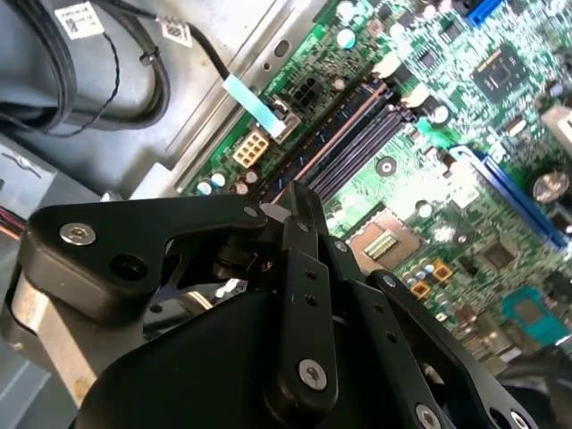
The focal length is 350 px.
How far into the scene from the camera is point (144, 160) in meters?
0.214

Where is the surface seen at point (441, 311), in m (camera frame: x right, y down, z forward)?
(0.115, 0.071, 0.257)

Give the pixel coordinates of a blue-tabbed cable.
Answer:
(246, 94)

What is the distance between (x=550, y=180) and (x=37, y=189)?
270 mm

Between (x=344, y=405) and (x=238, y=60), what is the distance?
0.572 feet

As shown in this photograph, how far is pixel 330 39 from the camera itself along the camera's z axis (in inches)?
6.73

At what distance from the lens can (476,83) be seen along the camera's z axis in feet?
0.595

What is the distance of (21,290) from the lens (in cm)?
6.7

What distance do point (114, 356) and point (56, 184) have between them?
0.171 metres

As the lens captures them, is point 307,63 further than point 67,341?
Yes

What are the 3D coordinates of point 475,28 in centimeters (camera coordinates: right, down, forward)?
(9.3, -9.0, 17.0)

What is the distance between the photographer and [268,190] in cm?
18.8

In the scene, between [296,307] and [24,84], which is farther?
[24,84]

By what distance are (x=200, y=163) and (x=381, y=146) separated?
103 millimetres

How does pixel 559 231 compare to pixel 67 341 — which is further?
pixel 559 231

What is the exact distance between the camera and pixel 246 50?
0.187m

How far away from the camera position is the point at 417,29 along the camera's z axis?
17.0 cm

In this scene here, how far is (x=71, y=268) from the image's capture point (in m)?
0.062
